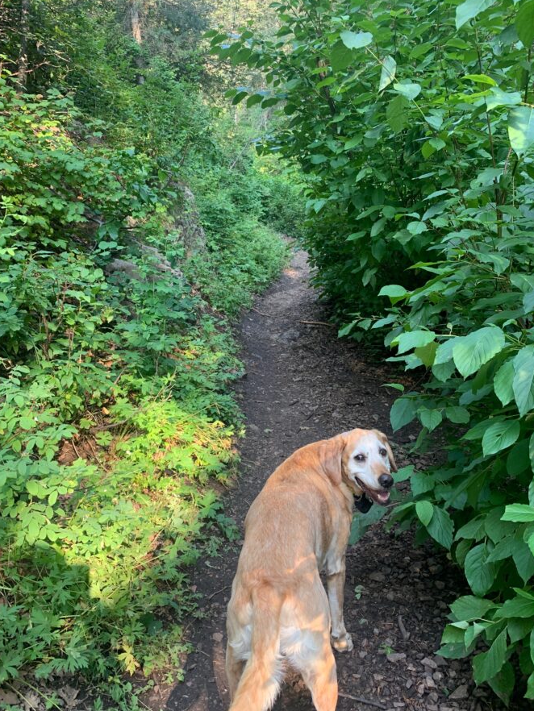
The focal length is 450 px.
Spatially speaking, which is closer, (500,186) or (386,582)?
(500,186)

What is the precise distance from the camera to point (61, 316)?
14.0ft

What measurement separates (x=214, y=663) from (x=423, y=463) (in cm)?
276

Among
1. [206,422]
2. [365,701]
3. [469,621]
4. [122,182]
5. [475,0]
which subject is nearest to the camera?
[475,0]

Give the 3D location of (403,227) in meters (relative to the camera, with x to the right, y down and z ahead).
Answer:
(1.38, -1.29, 4.52)

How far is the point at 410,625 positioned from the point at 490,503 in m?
1.39

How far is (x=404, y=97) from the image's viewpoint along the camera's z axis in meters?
2.25

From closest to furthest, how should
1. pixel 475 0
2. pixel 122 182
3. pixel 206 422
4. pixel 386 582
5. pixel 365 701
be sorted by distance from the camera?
pixel 475 0 → pixel 365 701 → pixel 386 582 → pixel 206 422 → pixel 122 182

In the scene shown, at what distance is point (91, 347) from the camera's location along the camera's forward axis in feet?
14.6

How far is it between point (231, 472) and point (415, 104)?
12.0 feet

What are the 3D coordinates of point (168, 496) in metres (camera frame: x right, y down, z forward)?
(-0.84, 1.21, 3.90)

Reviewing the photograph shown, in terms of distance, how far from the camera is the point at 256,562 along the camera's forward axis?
2.46 metres

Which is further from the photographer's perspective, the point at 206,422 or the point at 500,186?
the point at 206,422

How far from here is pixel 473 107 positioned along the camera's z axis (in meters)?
2.61

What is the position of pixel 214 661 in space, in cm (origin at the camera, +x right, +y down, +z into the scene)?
(-35, 206, 308)

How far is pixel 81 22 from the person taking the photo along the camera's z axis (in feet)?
26.7

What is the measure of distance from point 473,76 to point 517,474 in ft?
5.81

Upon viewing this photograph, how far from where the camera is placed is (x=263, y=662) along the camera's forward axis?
7.02 feet

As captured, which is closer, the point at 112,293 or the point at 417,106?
the point at 417,106

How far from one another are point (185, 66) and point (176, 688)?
19.2 metres

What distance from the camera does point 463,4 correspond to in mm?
1586

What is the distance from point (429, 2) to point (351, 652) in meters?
5.14

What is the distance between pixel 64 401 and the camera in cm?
404
